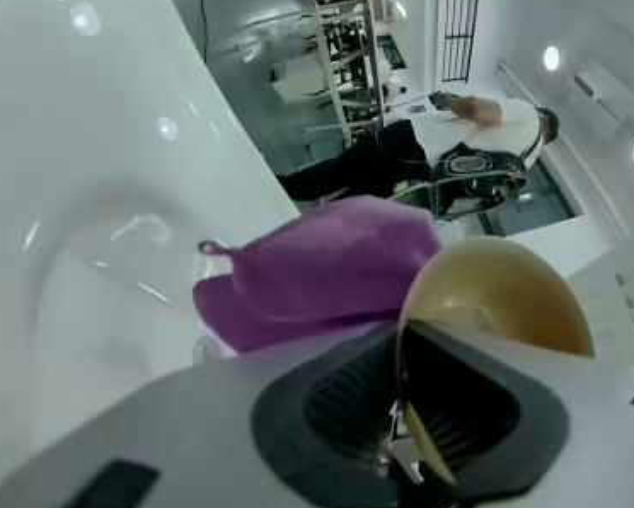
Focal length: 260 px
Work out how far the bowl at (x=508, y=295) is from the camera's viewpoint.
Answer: About 12.2 centimetres.
